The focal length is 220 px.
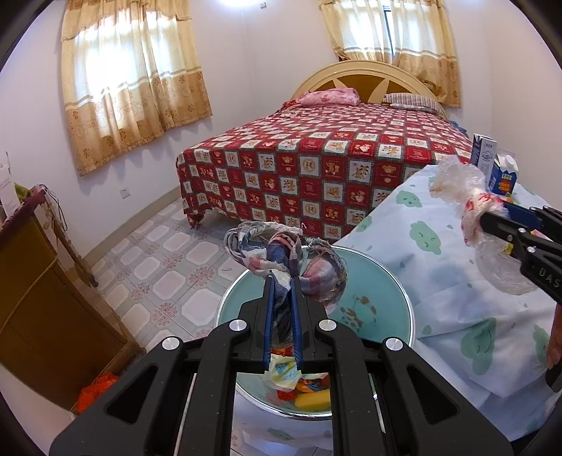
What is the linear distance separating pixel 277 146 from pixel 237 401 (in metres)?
0.833

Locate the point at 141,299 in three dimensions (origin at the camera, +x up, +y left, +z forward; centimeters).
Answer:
(-39.7, 81.2, 102.0)

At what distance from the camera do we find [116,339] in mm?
617

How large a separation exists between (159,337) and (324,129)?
123.7cm

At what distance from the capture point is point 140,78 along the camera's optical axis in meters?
1.238

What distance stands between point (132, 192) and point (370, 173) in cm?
191.8

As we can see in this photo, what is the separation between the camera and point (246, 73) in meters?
2.363

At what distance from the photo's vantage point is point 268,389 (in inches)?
10.66

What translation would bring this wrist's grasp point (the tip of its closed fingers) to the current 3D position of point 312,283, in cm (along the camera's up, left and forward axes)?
(0.1, -2.0, 0.5)

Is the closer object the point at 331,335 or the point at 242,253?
the point at 331,335

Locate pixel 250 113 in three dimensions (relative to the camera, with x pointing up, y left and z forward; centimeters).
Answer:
(163.5, 43.0, 267.5)

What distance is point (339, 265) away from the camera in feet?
0.483

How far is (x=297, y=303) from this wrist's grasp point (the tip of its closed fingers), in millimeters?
38

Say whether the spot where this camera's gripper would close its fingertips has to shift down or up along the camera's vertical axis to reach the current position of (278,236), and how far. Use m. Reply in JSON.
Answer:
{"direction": "up", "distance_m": 0.031}

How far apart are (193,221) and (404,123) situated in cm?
151.7

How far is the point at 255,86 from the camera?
8.529 ft

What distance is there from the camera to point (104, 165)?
4.259 ft

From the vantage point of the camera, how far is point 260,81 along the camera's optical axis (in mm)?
2532

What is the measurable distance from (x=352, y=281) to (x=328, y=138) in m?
0.633

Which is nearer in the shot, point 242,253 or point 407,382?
point 407,382

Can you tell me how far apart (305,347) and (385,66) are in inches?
108.38

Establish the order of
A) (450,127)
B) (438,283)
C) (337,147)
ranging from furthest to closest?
(450,127) > (337,147) > (438,283)

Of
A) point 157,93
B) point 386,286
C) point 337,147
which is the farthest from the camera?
point 157,93

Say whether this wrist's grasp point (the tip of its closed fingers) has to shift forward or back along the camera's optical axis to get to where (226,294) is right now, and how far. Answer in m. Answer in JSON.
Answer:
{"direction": "forward", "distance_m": 0.119}

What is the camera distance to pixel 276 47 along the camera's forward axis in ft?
6.946

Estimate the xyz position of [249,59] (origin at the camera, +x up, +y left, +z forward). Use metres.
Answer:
(2.404, 0.449, 2.312)
